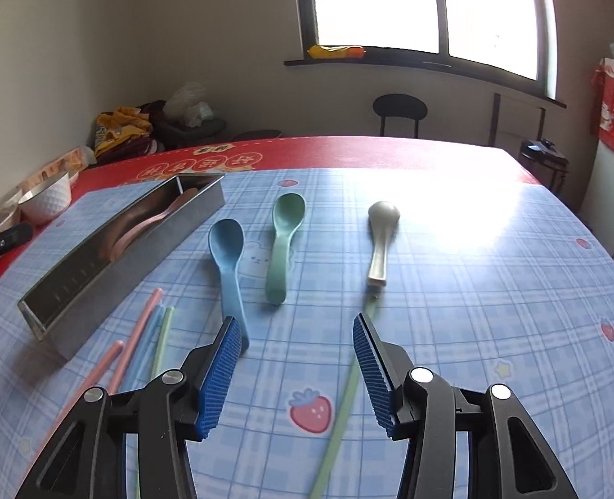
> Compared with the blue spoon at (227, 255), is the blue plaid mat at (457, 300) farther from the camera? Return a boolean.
False
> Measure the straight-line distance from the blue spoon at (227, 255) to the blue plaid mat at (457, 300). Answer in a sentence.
The actual distance between the blue spoon at (227, 255) and the blue plaid mat at (457, 300) is close to 20.5 centimetres.
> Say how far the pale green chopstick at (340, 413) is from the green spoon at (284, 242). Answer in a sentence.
The real-world distance between the pale green chopstick at (340, 413) and the green spoon at (284, 242) is approximately 15.1 centimetres.
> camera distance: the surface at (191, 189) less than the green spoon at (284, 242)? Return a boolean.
False
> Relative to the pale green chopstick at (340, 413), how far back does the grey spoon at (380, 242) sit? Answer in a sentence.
Relative to the pale green chopstick at (340, 413), the grey spoon at (380, 242) is further back by 11.7 centimetres.
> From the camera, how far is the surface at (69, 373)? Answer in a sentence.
The surface at (69, 373) appears at a camera distance of 15.1 centimetres.
